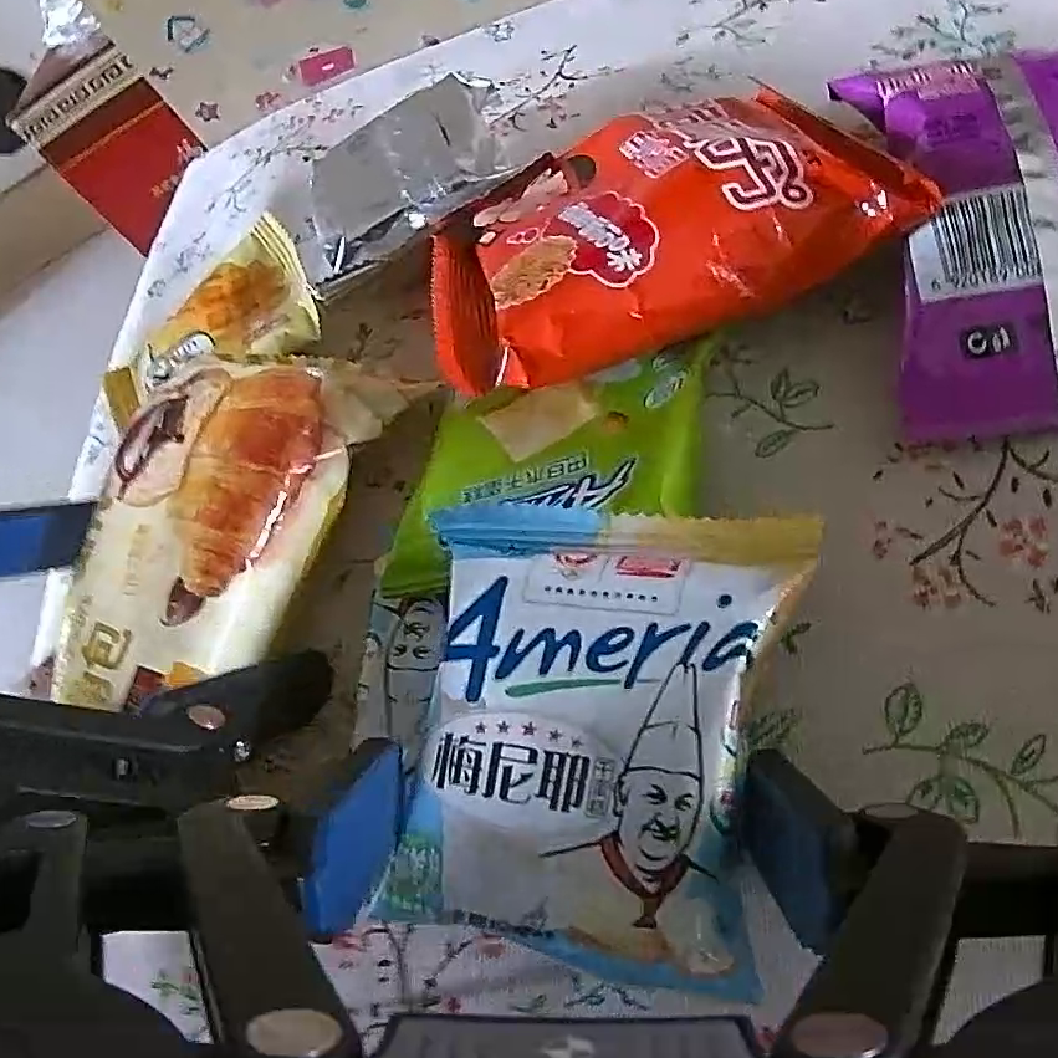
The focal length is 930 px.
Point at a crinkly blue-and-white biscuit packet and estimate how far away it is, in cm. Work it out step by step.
Location: (579, 775)
Endpoints: (568, 960), (627, 516)
Span in pixels = sqrt((627 - 568)^2 + (960 - 516)^2) = 448 px
Actual span ≈ 6.8 cm
Depth = focal length * actual span / span in pixels = 930 * 6.8 / 448 = 14.1 cm
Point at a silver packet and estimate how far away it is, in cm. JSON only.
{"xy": [413, 163], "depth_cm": 24.4}
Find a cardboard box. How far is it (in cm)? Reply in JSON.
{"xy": [88, 112], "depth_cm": 51.6}
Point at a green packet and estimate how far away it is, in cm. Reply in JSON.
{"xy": [613, 444], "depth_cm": 18.0}
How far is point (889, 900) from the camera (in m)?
0.074
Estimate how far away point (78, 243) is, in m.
0.989
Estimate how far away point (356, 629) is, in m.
0.209
